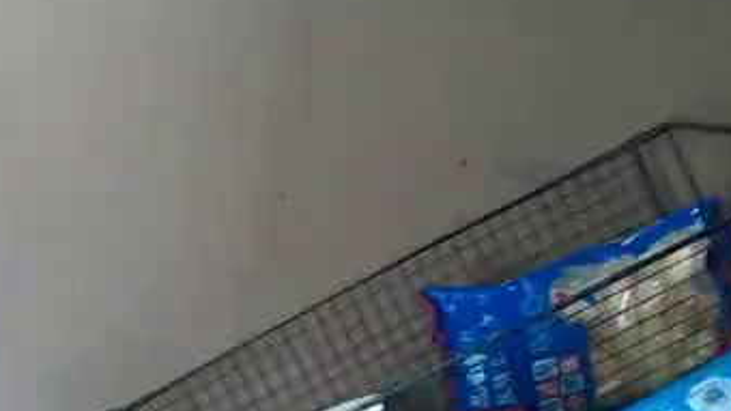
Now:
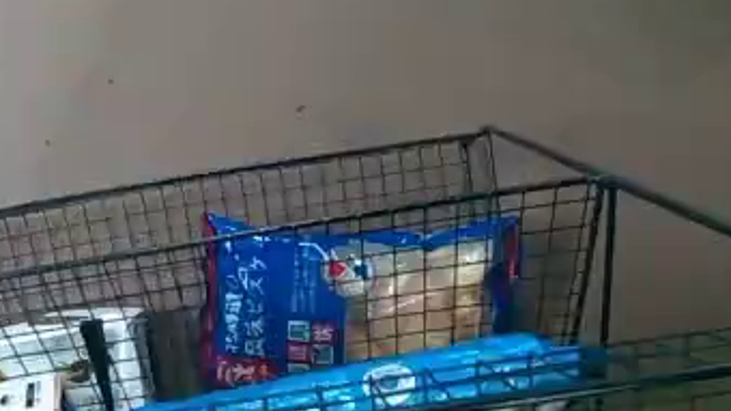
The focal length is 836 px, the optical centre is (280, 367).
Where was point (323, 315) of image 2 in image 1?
[564, 347]
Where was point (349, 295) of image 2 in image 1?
[584, 322]
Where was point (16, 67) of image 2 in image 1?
[194, 214]
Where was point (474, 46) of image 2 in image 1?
[609, 53]
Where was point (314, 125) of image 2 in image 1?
[483, 175]
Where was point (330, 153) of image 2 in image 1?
[507, 196]
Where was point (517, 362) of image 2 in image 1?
out of view
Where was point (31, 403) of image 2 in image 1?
out of view
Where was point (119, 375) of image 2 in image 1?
out of view
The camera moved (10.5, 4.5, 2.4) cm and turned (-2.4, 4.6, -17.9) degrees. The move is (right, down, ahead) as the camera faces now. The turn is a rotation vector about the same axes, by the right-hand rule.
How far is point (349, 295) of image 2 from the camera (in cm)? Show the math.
In image 1: (584, 322)
Lens distortion: small
Without the rotation = (584, 322) rotated by (2.4, -4.6, 17.9) degrees = (516, 372)
Disparity in x = 516 − 349 = 167 px
Pixels from centre = 516 − 280 = 236 px
Depth = (focal length × move right − pixels from centre × move ahead) ÷ disparity = (836 × 10.5 − 236 × 2.4) ÷ 167 = (8778 − 566.4) ÷ 167 = 8211.6 ÷ 167 = 49.2 cm
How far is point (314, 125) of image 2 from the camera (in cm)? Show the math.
In image 1: (483, 175)
Lens distortion: small
Without the rotation = (483, 175) rotated by (2.4, -4.6, 17.9) degrees = (469, 203)
Disparity in x = 469 − 314 = 155 px
Pixels from centre = 469 − 280 = 189 px
Depth = (focal length × move right − pixels from centre × move ahead) ÷ disparity = (836 × 10.5 − 189 × 2.4) ÷ 155 = (8778 − 453.6) ÷ 155 = 8324.4 ÷ 155 = 53.7 cm
